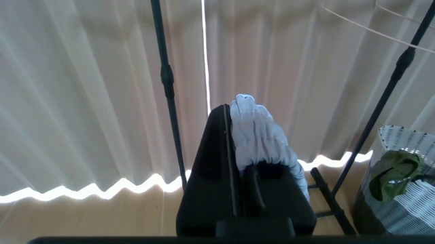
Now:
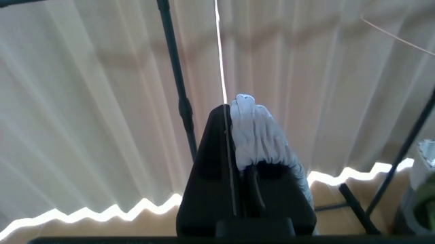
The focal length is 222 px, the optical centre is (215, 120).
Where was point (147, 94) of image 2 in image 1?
[130, 67]
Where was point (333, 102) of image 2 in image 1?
[308, 87]
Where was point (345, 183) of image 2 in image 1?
[316, 167]
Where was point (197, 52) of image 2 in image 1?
[182, 27]
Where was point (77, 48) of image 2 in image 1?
[60, 13]
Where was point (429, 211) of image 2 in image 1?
[381, 184]
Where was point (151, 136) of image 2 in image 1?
[133, 112]
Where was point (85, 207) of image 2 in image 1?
[62, 185]
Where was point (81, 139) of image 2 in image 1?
[60, 110]
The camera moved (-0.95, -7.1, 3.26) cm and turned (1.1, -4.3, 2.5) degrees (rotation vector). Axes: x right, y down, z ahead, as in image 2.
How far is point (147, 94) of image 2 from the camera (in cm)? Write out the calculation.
In image 1: (130, 67)
Lens distortion: small
Corrected for the turn = (130, 67) rotated by (-1.1, 4.3, -2.5) degrees = (147, 76)
Parallax in y = 76 − 94 = -18 px
Pixels from centre = 76 − 120 = -44 px
Depth = (focal length × move down − pixels from centre × move ahead) ÷ parallax = (222 × (-7.1) − (-44) × 3.26) ÷ (-18) = (-1576.2 − (-143.44)) ÷ (-18) = -1432.76 ÷ (-18) = 79.6 cm
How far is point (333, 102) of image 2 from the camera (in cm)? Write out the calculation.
In image 1: (308, 87)
Lens distortion: small
Corrected for the turn = (308, 87) rotated by (-1.1, 4.3, -2.5) degrees = (326, 86)
Parallax in y = 86 − 102 = -16 px
Pixels from centre = 86 − 120 = -34 px
Depth = (focal length × move down − pixels from centre × move ahead) ÷ parallax = (222 × (-7.1) − (-34) × 3.26) ÷ (-16) = (-1576.2 − (-110.84)) ÷ (-16) = -1465.36 ÷ (-16) = 91.6 cm
